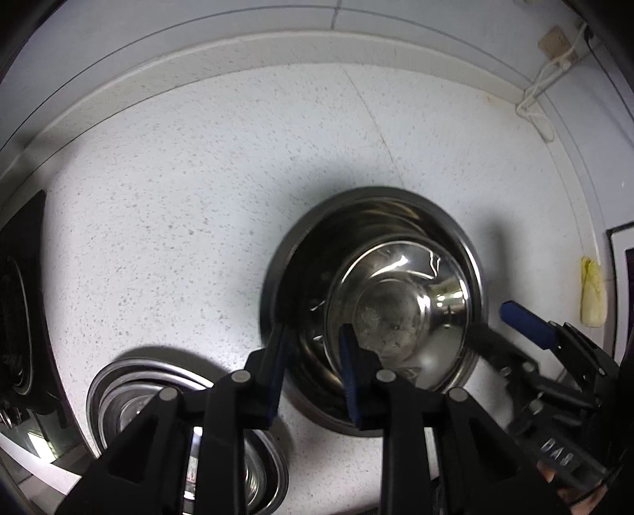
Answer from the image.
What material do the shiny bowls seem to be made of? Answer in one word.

Metal

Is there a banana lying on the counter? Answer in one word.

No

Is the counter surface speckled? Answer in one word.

Yes

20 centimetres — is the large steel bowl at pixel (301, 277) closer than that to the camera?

Yes.

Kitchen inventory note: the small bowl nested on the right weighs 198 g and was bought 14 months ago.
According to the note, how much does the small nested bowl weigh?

The small nested bowl weighs 198 g.

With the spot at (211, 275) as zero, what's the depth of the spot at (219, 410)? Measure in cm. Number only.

-12.1

